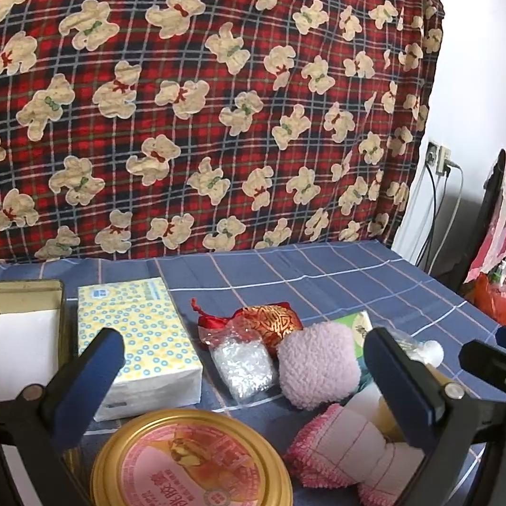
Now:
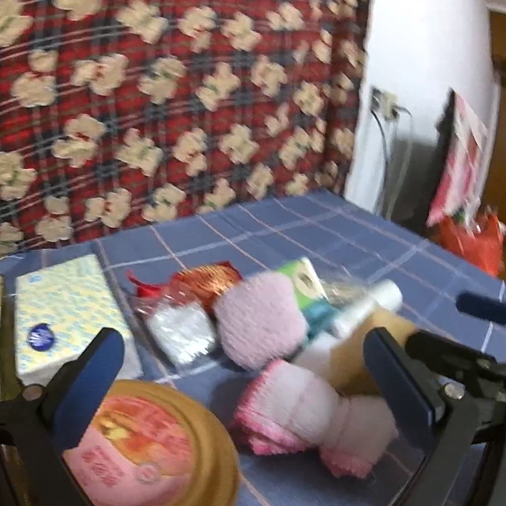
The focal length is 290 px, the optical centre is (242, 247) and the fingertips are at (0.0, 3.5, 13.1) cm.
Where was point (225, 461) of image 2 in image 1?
[285, 491]
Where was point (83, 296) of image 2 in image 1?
[153, 320]
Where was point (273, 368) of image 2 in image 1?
[331, 411]
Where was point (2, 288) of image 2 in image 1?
[59, 294]
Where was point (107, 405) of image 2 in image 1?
[179, 432]
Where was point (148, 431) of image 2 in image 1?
[219, 461]
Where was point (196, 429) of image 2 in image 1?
[264, 461]
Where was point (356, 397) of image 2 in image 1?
[398, 443]
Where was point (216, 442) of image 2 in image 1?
[280, 475]
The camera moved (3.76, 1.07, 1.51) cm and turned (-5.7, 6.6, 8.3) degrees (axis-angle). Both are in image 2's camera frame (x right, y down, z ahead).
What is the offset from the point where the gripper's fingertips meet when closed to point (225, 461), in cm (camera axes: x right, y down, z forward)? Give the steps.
In image 1: (285, 491)
Lens distortion: too large to triangulate
Depth by eye ~ 12.3 cm
Right of the camera ~ -0.9 cm
Down from the camera ~ 11.3 cm
Offset = (right, down, depth) - fingertips = (-0.9, 11.3, 12.3) - (0.0, 3.5, 13.1) = (-0.9, 7.8, -0.8) cm
Between the fingers? no
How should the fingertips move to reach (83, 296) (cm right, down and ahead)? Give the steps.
In image 1: (153, 320)
Lens distortion: too large to triangulate
Depth by eye ~ 21.0 cm
Right of the camera ~ -13.1 cm
Down from the camera ~ 4.0 cm
Offset = (right, down, depth) - fingertips = (-13.1, 4.0, 21.0) - (0.0, 3.5, 13.1) = (-13.1, 0.5, 7.9) cm
Between the fingers? no
